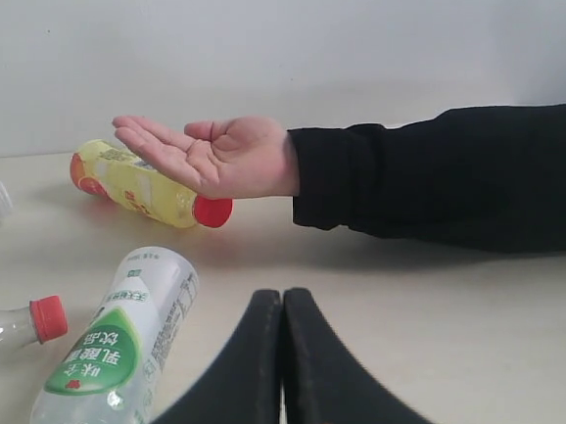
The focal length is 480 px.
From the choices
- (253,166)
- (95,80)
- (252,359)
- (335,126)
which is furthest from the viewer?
(335,126)

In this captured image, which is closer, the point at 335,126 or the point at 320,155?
the point at 320,155

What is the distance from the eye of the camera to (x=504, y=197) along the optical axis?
1.185 ft

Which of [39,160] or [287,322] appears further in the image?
[39,160]

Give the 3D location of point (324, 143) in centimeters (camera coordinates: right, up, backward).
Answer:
(3.1, 5.2, -36.2)

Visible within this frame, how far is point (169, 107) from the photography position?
25.69 inches

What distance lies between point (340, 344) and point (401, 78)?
2.065 feet

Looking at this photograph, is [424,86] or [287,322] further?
[424,86]

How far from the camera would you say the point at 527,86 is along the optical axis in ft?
2.29

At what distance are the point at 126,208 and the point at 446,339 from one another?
1.093ft

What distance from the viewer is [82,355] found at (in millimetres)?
244

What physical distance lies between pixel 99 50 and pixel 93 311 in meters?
0.36

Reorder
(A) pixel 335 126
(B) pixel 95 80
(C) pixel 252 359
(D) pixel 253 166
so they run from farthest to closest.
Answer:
(A) pixel 335 126, (B) pixel 95 80, (D) pixel 253 166, (C) pixel 252 359

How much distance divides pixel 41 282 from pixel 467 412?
0.36 metres

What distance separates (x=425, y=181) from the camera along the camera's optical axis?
363 millimetres

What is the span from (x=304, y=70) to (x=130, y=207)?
0.981 feet

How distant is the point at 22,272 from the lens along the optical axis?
44.7cm

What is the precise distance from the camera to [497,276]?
0.42 m

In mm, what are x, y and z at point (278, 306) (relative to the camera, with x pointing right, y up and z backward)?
(-1, -20, -106)

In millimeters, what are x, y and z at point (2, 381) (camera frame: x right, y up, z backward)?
(-198, -119, -346)

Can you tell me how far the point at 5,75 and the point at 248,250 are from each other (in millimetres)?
407

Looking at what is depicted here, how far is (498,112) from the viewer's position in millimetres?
373

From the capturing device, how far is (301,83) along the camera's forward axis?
2.142 ft
